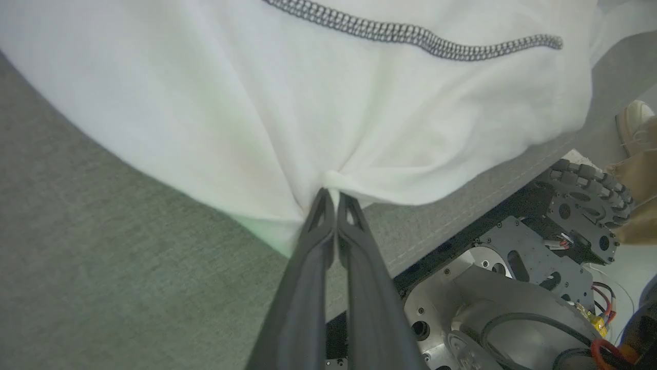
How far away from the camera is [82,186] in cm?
9.1

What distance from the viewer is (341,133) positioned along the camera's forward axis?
0.115m

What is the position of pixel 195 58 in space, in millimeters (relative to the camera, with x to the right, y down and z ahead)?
(-48, -43, 91)

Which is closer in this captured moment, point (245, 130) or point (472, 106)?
point (245, 130)

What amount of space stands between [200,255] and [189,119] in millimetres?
54

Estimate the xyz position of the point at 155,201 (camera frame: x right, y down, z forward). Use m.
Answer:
(-0.067, 0.010, 0.097)

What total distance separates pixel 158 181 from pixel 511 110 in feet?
0.591

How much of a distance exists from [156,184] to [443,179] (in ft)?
0.428

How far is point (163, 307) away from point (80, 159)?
0.216ft

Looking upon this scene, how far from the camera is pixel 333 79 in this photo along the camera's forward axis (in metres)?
0.112

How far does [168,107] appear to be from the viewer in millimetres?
92

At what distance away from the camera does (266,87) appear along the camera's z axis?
10.2cm

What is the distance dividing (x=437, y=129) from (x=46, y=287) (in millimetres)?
179

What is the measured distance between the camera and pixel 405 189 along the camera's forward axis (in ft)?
0.391

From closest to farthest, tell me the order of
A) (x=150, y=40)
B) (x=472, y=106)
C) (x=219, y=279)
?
1. (x=150, y=40)
2. (x=219, y=279)
3. (x=472, y=106)

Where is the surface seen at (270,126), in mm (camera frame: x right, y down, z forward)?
(-23, -20, 104)

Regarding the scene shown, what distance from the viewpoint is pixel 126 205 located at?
95 mm

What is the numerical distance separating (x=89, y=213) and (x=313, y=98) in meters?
0.099

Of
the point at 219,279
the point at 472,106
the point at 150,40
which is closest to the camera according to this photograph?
the point at 150,40

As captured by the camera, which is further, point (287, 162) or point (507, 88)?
point (507, 88)

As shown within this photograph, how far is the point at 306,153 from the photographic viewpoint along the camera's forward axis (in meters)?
0.110

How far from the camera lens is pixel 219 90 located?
0.311ft

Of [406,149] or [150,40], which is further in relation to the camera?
[406,149]
